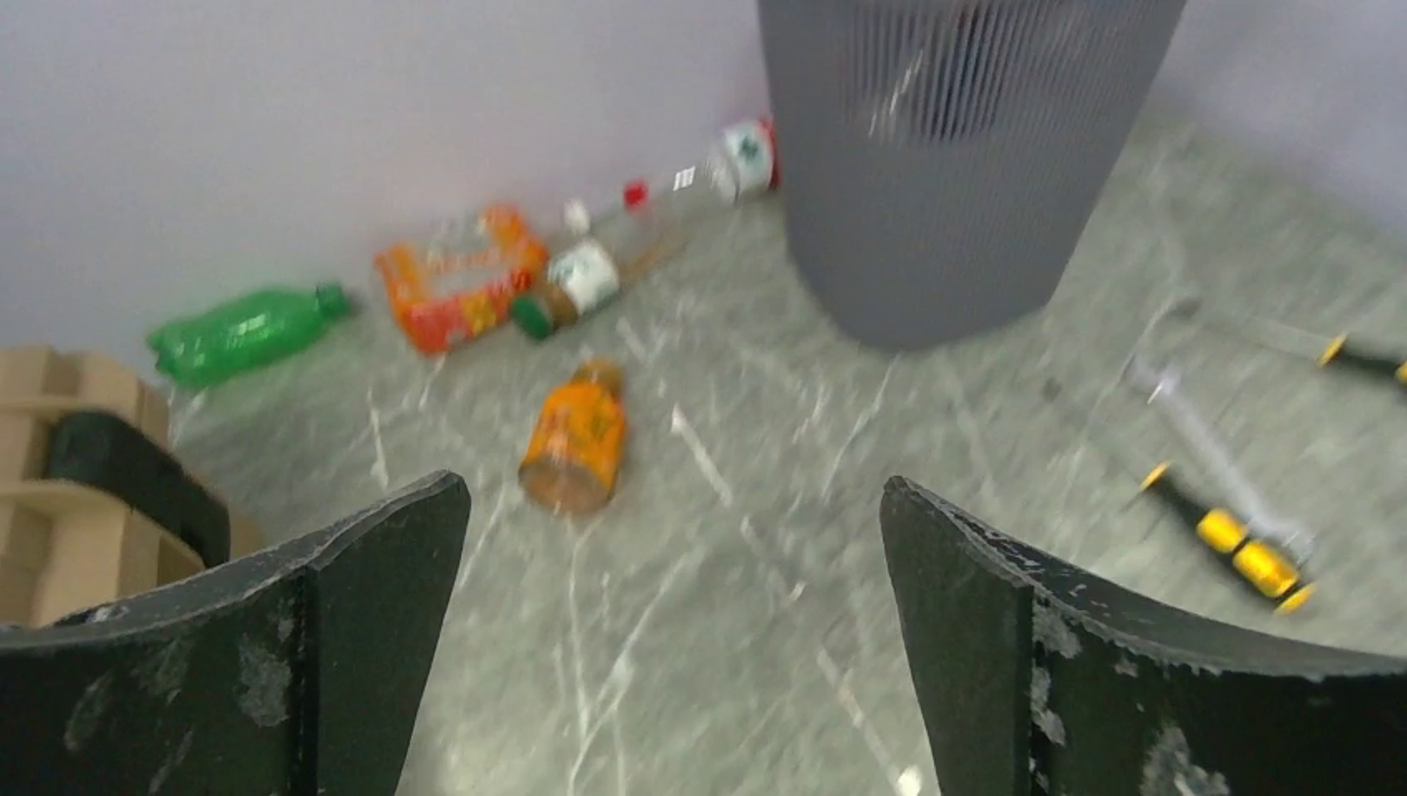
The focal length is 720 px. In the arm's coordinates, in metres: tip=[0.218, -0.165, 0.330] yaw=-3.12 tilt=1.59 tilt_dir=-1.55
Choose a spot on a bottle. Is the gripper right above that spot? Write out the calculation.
Bottle: pixel (573, 455)
Spot straight below the gripper: below the image
Offset right in the image ≈ -0.101 m
Offset up in the image ≈ 0.196 m
Image right, in the arm's axes = (cos(yaw), sin(yaw)) = (cos(-3.12), sin(-3.12)) = (-1.000, -0.022)
Image up, in the arm's axes = (-sin(yaw), cos(yaw)) = (0.022, -1.000)
Move = offset right × image right + offset up × image up = -0.101 × (-1.000, -0.022) + 0.196 × (0.022, -1.000) = (0.105, -0.194) m
Goal = tip + move = (0.218, -0.165) + (0.105, -0.194) = (0.323, -0.359) m
Distance to move = √(0.105² + (-0.194)²) = 0.221 m
Lined up (within 0.02 m)? 0.221 ≥ 0.02, so no
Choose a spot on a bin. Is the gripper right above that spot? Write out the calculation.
Bin: pixel (954, 103)
Spot straight below the gripper: below the image
Offset right in the image ≈ 0.136 m
Offset up in the image ≈ 0.296 m
Image right, in the arm's axes = (cos(yaw), sin(yaw)) = (cos(-3.12), sin(-3.12)) = (-1.000, -0.022)
Image up, in the arm's axes = (-sin(yaw), cos(yaw)) = (0.022, -1.000)
Move = offset right × image right + offset up × image up = 0.136 × (-1.000, -0.022) + 0.296 × (0.022, -1.000) = (-0.129, -0.299) m
Goal = tip + move = (0.218, -0.165) + (-0.129, -0.299) = (0.089, -0.464) m
Distance to move = √((-0.129)² + (-0.299)²) = 0.326 m
Lined up (within 0.02 m)? 0.326 ≥ 0.02, so no
